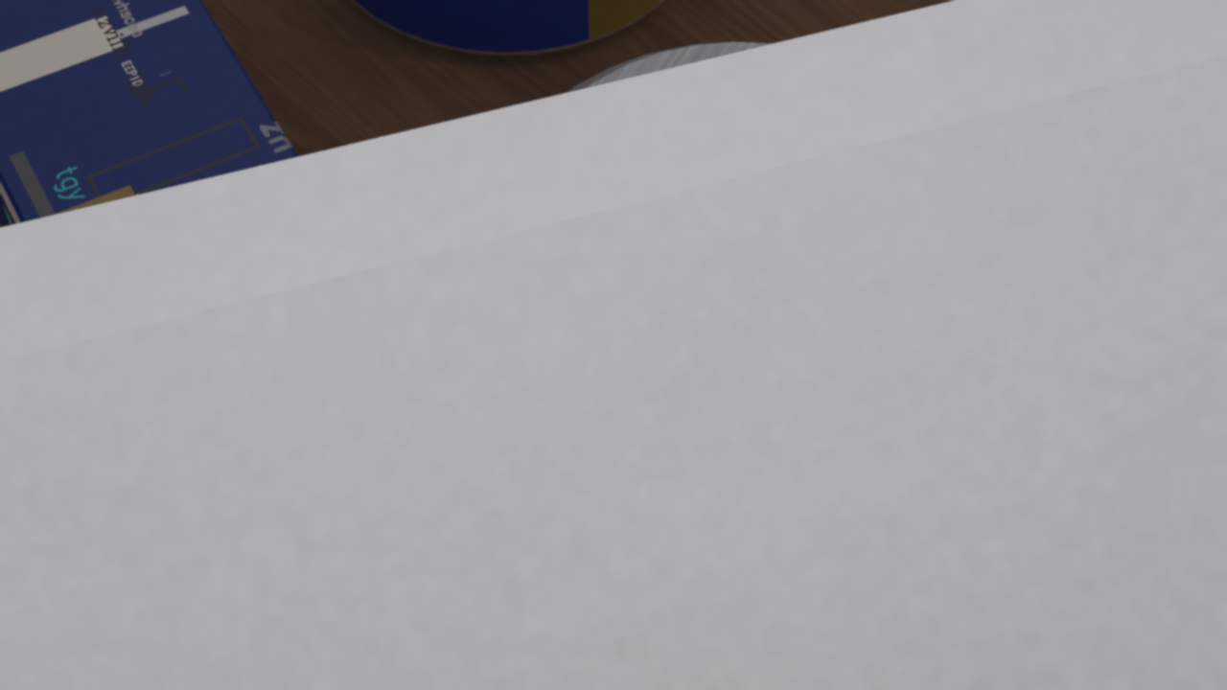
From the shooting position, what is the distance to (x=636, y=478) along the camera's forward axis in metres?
0.161

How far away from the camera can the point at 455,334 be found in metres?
0.140

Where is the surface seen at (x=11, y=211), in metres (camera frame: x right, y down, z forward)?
(-0.107, -0.024, 0.378)

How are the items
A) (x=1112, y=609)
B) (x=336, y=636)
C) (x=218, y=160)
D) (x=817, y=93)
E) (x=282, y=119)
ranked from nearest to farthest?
(x=817, y=93), (x=336, y=636), (x=1112, y=609), (x=218, y=160), (x=282, y=119)

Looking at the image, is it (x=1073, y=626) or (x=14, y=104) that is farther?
(x=14, y=104)

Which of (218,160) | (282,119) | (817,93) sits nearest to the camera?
(817,93)

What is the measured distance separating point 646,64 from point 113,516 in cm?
14.8

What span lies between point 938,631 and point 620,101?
0.079 meters

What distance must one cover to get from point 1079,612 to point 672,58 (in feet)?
0.340

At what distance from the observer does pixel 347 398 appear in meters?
0.142

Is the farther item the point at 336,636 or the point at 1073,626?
the point at 1073,626

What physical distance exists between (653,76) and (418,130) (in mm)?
16

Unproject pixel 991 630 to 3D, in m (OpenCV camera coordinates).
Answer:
(0.036, 0.027, 0.203)

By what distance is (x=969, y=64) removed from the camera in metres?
0.143

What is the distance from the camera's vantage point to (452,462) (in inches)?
5.97

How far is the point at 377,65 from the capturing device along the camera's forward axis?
44.7 centimetres

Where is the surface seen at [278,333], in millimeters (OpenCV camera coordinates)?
(-21, -1, 134)

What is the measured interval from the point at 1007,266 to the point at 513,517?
4.1 cm

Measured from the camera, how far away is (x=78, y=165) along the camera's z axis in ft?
1.233

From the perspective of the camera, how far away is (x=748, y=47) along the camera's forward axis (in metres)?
0.280

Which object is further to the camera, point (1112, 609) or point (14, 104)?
point (14, 104)

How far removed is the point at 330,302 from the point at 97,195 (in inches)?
9.86

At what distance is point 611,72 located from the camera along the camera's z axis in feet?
0.913
